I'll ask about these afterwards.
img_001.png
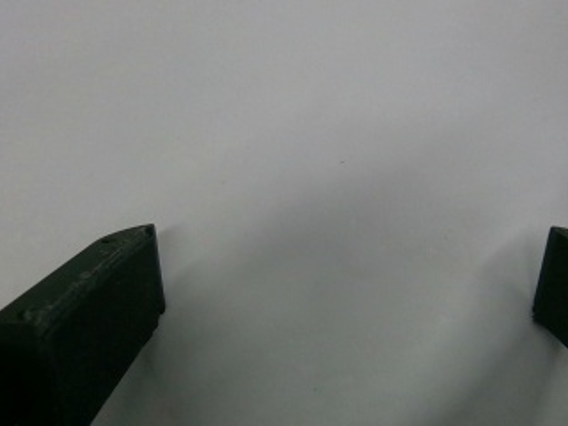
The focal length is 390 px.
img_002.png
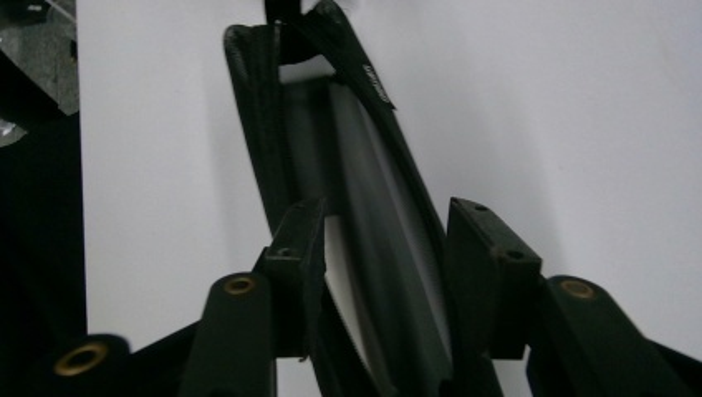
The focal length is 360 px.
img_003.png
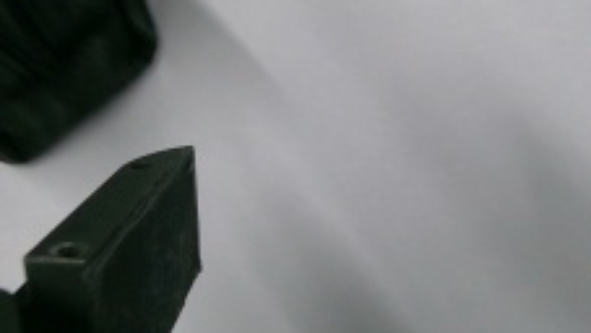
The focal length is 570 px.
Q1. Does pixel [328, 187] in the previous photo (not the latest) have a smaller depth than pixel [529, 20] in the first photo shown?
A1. no

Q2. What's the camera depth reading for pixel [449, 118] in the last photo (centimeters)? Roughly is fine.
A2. 16

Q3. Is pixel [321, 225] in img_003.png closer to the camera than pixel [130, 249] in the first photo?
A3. no

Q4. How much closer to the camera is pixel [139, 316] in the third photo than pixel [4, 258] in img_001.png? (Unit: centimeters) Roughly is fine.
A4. 4

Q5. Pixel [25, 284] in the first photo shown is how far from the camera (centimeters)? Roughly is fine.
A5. 11

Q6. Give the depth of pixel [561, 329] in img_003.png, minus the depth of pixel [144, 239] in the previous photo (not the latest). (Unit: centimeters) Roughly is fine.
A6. -6

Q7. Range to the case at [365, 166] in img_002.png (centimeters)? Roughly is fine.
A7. 21

